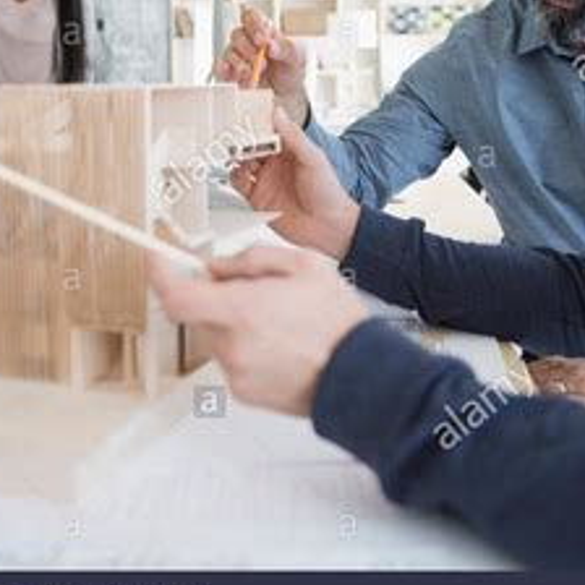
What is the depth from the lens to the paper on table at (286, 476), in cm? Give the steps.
Opposite edges: (67, 561), (508, 566)
True size across the line of sight ≈ 26.3 cm
Size in the image = √((508 - 67)² + (566 - 561)²) = 441 px
Focal length ≈ 990 px
Distance = focal length · true size / size in the image = 990 · 26.3 / 441 = 59.0 cm
